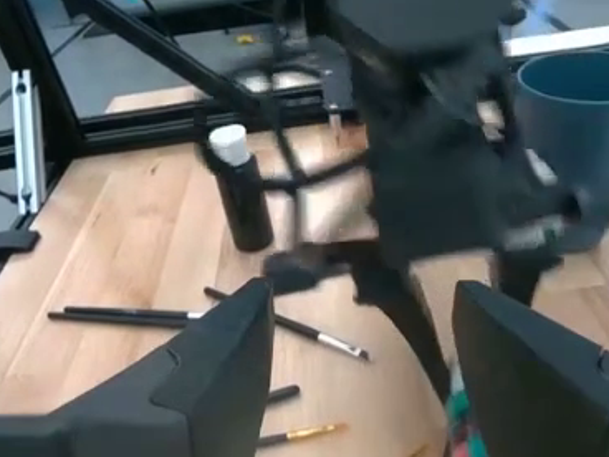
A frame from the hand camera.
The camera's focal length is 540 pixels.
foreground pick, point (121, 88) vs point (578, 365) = Point (578, 365)
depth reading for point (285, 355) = 0.344 metres
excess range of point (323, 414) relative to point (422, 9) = 0.134 metres
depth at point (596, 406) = 0.060 metres
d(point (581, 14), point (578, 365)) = 3.791 metres
